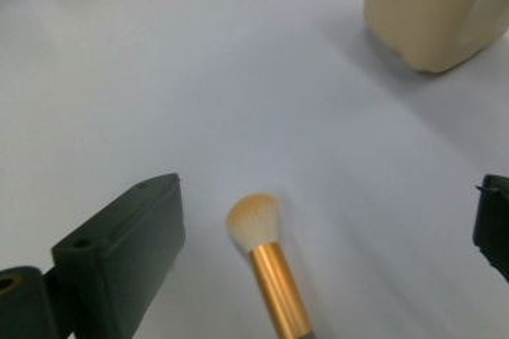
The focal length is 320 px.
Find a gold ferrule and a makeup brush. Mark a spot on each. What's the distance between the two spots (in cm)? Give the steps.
Gold ferrule: at (271, 270), depth ≈ 15.5 cm
Makeup brush: at (251, 219), depth ≈ 16.2 cm
Difference in the image plane ≈ 2.6 cm
Depth difference = 16.2 - 15.5 = 0.7 cm
Distance = √(difference in the image plane² + depth difference²) = √(2.6² + 0.7²) = 2.7 cm
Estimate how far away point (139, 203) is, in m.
0.074
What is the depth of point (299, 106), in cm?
21.8
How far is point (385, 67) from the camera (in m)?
0.224
